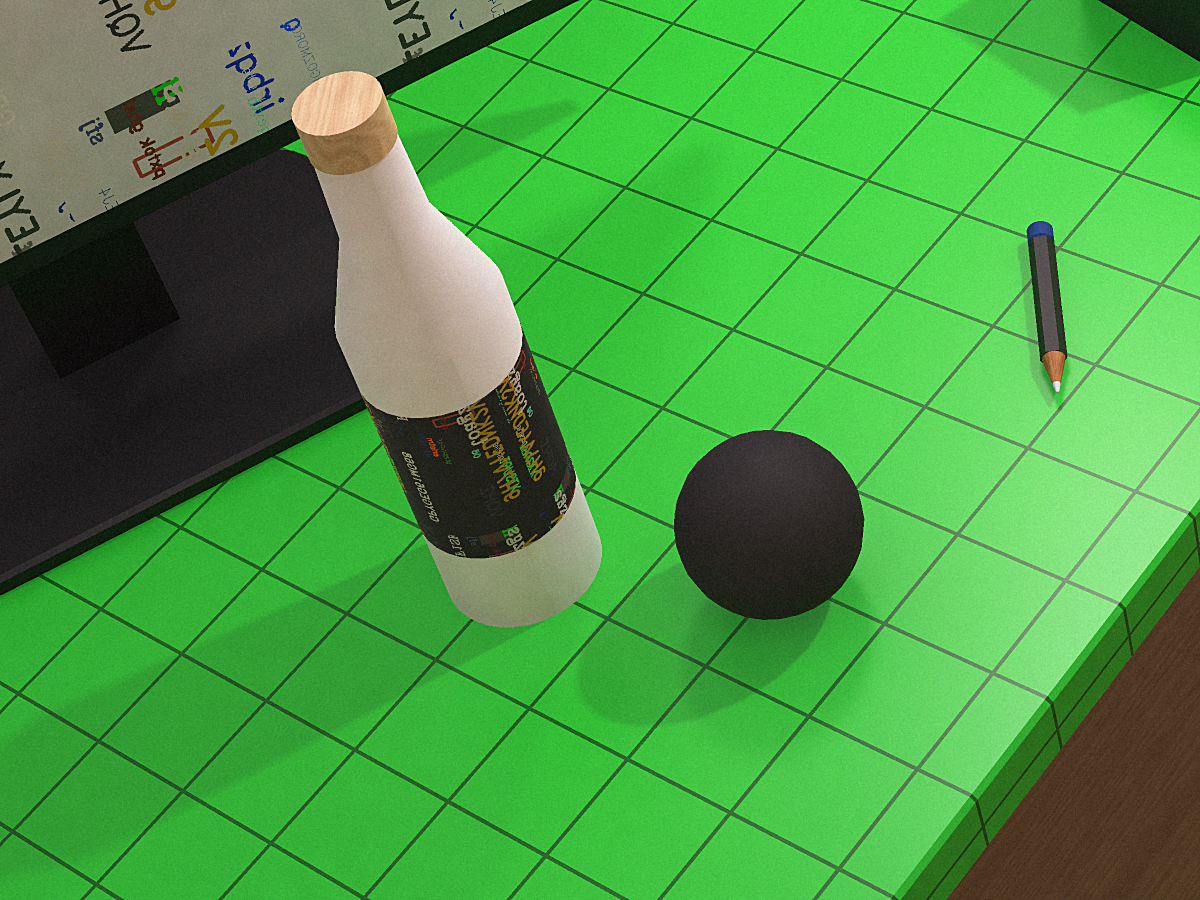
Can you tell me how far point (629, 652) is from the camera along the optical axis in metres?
1.062

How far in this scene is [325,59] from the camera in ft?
3.819

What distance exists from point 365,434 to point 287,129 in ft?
0.412

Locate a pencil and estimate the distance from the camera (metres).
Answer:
[1047,300], 1.115 metres

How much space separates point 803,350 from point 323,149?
27.2 cm

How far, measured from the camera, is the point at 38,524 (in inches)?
45.84

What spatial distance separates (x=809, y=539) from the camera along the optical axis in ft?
3.316

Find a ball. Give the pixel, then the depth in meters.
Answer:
[769,524], 1.008 meters

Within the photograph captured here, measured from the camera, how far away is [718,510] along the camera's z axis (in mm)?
1015

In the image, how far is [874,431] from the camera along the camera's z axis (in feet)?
3.624

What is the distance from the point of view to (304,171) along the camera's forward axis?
4.167 feet

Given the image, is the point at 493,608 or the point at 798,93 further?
the point at 798,93

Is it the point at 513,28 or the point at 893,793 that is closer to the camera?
the point at 893,793

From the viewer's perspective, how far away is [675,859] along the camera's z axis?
99.7 cm

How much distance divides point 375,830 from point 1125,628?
27.1cm

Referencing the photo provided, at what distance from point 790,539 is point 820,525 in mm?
12

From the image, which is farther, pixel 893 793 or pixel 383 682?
pixel 383 682

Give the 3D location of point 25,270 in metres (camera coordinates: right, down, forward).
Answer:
(-0.226, -0.071, 1.166)

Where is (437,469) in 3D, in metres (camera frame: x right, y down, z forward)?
(-0.056, 0.007, 1.021)
